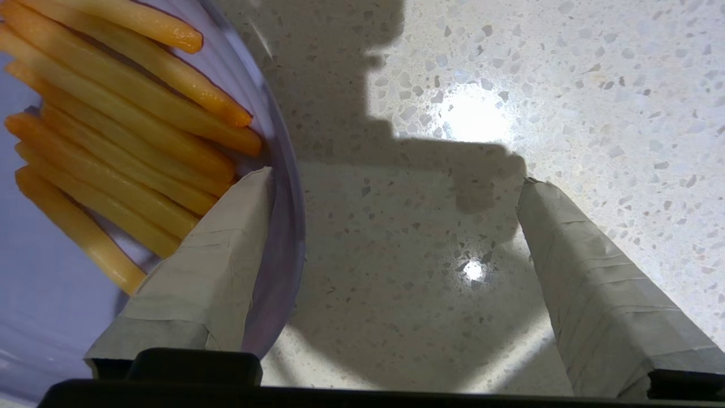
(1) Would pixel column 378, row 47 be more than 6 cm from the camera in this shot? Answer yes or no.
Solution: yes
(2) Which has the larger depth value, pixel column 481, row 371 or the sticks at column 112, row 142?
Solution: pixel column 481, row 371
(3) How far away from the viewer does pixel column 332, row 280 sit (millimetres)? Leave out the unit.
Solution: 165
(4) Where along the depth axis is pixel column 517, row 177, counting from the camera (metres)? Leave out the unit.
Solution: 0.140
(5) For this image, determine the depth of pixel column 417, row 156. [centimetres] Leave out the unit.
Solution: 14.2
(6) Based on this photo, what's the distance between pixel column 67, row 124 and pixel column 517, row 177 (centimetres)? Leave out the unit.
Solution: 17.6
